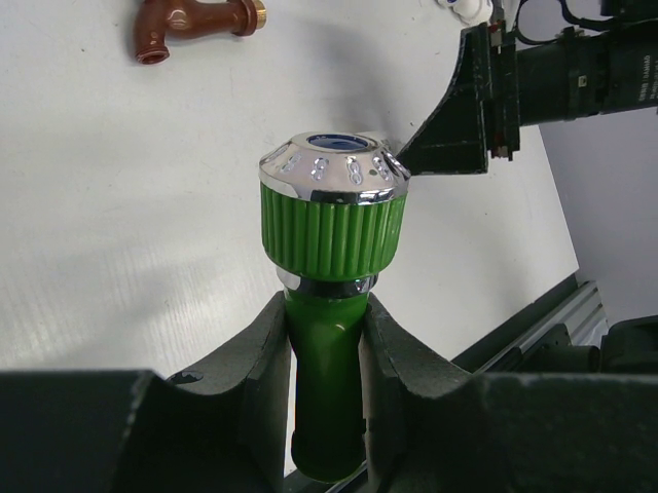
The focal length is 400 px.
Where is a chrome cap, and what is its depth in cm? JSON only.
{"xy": [332, 166], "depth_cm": 9.3}
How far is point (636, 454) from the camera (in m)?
0.030
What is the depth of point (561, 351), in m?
0.497
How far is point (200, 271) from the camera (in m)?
0.249
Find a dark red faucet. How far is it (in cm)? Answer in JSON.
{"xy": [186, 20], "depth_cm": 25.4}
